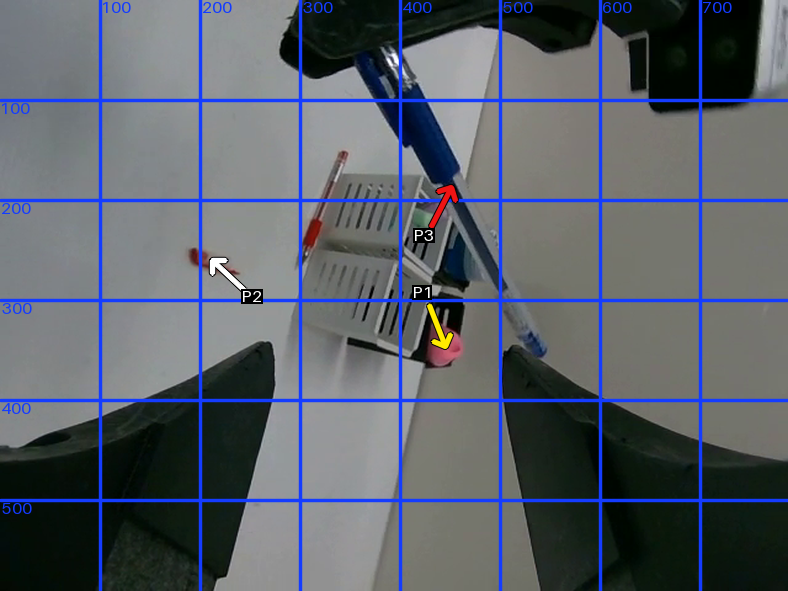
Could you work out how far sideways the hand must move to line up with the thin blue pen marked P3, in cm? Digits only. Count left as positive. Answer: -2.0
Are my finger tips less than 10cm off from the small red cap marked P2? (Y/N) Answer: N.
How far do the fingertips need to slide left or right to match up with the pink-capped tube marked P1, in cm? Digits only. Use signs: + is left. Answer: -4.7
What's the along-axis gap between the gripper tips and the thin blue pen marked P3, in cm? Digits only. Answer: 4.0
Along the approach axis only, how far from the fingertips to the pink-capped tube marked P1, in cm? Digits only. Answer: 20.9
